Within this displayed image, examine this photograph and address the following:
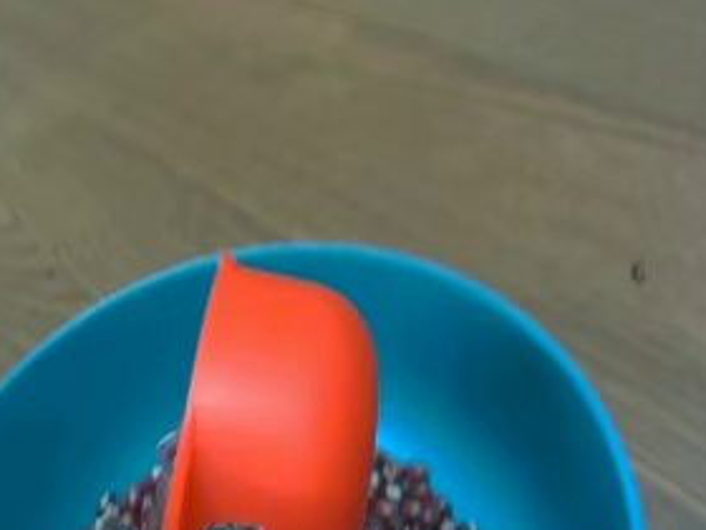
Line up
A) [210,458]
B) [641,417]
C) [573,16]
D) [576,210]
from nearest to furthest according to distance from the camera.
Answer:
[210,458]
[641,417]
[576,210]
[573,16]

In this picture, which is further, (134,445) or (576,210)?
(576,210)

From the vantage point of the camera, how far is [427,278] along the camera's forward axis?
221 millimetres

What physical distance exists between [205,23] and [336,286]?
411mm

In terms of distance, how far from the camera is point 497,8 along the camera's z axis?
1.484 ft

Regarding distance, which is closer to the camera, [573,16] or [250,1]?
[573,16]

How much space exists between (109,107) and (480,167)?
256 mm

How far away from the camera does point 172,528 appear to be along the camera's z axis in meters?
0.097

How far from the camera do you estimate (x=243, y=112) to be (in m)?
0.496

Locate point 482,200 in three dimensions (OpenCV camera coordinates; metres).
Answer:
(0.058, -0.030, 0.399)

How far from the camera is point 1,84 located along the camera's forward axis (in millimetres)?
592

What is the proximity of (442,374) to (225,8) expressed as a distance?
0.445 m

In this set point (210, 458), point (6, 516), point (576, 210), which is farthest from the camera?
point (576, 210)

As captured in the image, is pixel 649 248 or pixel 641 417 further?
pixel 649 248

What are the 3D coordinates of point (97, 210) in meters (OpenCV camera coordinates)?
(-0.145, -0.031, 0.450)

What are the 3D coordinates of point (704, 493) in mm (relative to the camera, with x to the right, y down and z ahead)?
(108, 72, 280)

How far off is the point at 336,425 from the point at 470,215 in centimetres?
28.0

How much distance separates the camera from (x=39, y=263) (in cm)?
42.4

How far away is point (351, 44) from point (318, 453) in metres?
0.441

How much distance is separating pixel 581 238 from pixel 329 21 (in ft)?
0.863

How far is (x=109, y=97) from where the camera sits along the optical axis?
54.3 cm

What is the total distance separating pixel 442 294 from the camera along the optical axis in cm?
21.9

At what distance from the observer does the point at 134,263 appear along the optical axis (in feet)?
1.344
